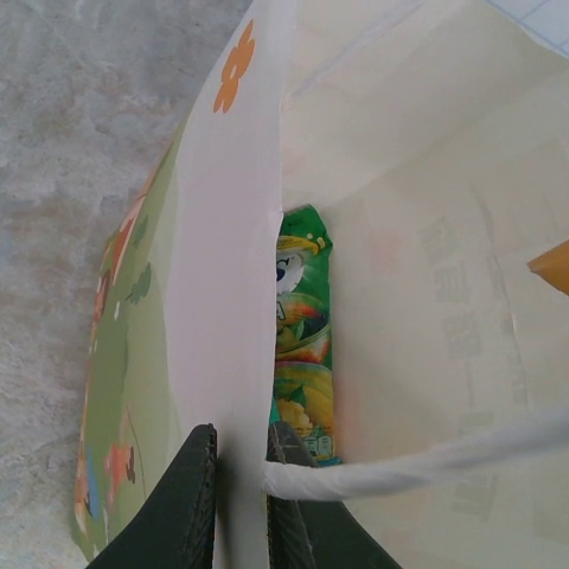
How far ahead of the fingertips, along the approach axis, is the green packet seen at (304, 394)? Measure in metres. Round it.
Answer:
About 0.15 m.
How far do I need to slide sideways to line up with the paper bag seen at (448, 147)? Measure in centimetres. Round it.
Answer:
Estimate: 11 cm right.
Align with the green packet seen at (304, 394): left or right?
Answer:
Easy: right.
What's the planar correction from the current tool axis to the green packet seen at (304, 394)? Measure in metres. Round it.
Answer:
You'd move 0.04 m right and 0.11 m down.
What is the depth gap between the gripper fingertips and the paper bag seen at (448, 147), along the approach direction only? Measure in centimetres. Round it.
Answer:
Something like 19 cm.
